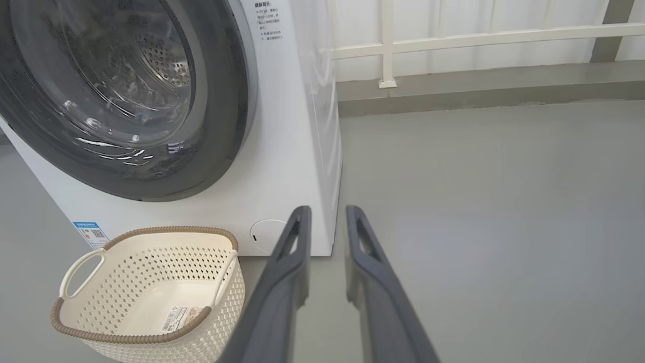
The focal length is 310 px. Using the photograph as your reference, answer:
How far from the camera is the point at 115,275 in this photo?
587 mm

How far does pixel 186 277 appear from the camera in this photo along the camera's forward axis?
64.7cm

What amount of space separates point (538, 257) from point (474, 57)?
0.883 m

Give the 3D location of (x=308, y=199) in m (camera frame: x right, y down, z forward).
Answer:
(-0.025, 0.031, 0.541)

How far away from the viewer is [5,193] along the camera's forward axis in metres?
1.087

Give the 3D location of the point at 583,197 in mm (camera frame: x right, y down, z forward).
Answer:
(591, 37, 704)

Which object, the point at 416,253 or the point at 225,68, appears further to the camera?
the point at 416,253

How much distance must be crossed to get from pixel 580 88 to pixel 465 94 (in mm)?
375

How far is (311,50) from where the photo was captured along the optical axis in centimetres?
47.4

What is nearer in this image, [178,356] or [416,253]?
[178,356]

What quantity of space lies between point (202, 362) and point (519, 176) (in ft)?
2.645

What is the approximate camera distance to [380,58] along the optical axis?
1.159 meters

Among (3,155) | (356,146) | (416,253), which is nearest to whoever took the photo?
(416,253)

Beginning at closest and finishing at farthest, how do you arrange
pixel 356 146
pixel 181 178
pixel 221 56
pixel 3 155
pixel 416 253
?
pixel 221 56 < pixel 181 178 < pixel 416 253 < pixel 356 146 < pixel 3 155

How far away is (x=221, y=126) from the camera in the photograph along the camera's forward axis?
426 mm

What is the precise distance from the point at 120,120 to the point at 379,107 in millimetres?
858

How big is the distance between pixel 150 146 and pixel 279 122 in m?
0.228

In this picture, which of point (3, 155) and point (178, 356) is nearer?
point (178, 356)

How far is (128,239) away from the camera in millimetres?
597

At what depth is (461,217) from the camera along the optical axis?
707mm

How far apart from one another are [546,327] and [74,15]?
2.839 feet

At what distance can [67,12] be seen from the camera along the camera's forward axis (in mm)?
429

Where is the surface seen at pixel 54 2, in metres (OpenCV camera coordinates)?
(-0.397, -0.264, 0.420)
